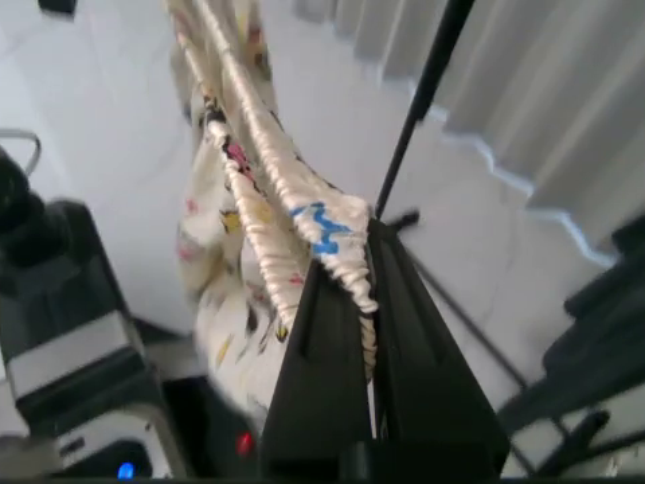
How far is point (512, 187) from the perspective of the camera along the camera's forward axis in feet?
4.90

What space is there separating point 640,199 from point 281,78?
4.124 ft

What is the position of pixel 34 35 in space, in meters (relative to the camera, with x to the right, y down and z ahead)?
(-1.106, -0.792, 1.632)

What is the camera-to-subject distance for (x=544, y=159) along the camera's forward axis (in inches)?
54.46

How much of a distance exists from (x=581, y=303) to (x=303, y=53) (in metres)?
1.45

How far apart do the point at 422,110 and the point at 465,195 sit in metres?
0.63

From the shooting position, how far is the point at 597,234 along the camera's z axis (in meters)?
1.34

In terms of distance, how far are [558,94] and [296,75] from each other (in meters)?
0.93

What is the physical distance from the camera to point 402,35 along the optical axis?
1.59m

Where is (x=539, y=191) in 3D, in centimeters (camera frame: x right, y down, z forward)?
(70.6, -16.4, 141.0)

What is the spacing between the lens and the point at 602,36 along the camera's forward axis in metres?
1.09

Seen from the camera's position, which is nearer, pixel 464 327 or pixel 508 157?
pixel 464 327

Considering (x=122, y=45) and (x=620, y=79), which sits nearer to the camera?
(x=620, y=79)

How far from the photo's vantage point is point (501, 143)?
1.49m

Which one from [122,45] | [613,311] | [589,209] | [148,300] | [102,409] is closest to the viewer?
[102,409]

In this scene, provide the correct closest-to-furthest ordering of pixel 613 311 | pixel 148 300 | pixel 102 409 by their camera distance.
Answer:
1. pixel 102 409
2. pixel 613 311
3. pixel 148 300

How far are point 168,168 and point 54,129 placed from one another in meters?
0.41

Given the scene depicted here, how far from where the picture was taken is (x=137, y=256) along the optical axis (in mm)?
1158

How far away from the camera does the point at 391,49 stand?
163.9 centimetres

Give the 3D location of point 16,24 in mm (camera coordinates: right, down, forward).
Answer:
(-1192, -846, 1656)

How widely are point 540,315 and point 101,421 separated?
1132 mm

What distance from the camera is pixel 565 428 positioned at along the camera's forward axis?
103.8 centimetres

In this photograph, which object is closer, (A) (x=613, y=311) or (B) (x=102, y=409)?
(B) (x=102, y=409)
